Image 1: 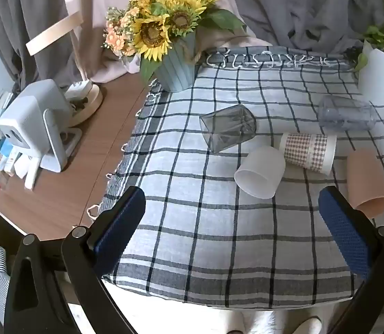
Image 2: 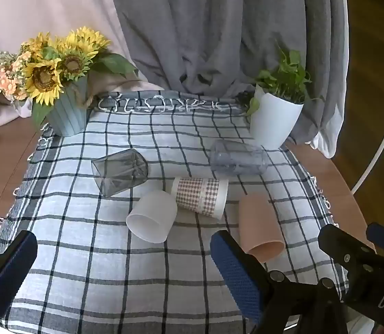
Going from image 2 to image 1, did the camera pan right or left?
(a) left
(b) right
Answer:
(a) left
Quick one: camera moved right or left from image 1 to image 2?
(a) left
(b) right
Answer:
(b) right
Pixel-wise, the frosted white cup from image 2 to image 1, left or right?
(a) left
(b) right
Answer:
(b) right
